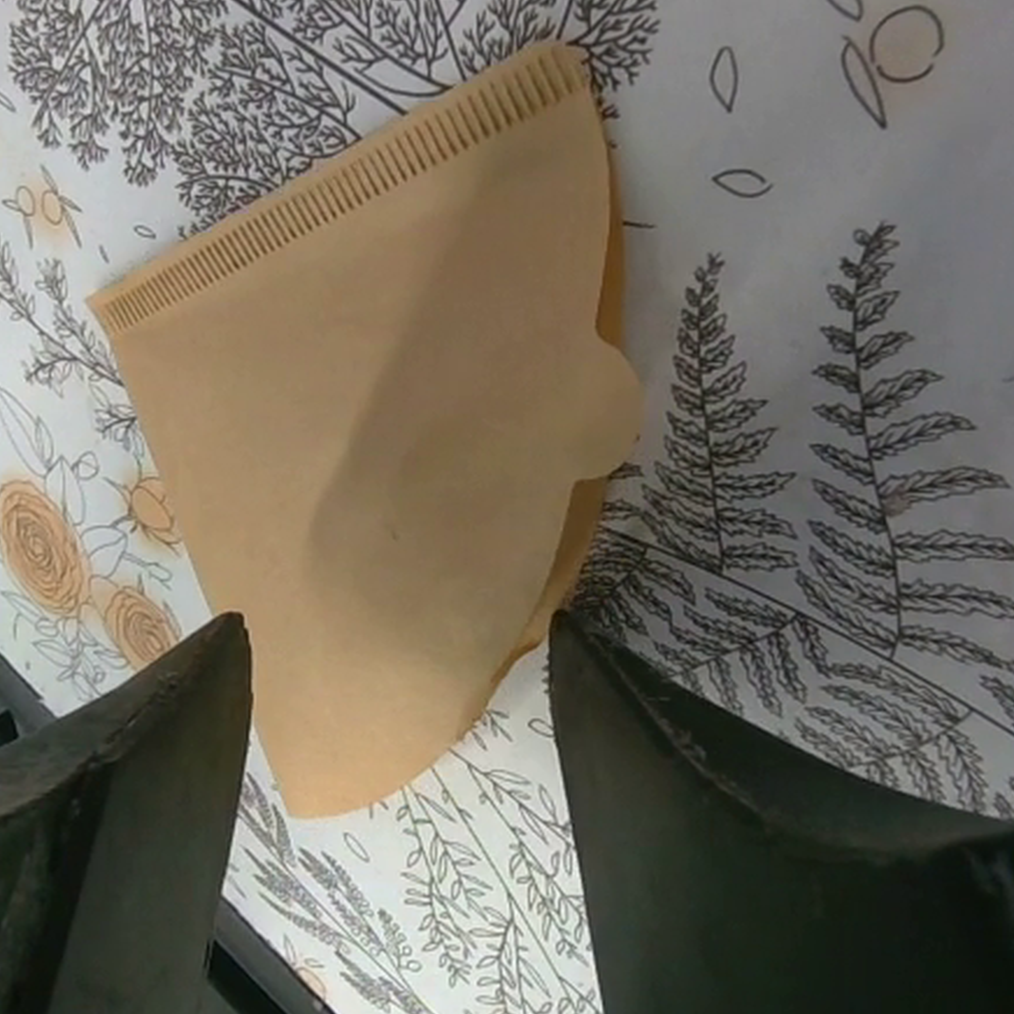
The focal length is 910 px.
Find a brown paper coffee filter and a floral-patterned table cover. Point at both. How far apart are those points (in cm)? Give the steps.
Brown paper coffee filter: pixel (380, 389), depth ≈ 14.8 cm
Floral-patterned table cover: pixel (870, 536), depth ≈ 11.8 cm
Gap in the image plane ≈ 6.9 cm
Depth gap = 14.8 - 11.8 = 3.0 cm
Straight-line distance = √(gap in the image plane² + depth gap²) = √(6.9² + 3.0²) = 7.5 cm
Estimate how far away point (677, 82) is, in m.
0.112
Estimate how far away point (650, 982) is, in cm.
9.0
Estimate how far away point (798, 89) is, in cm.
10.5
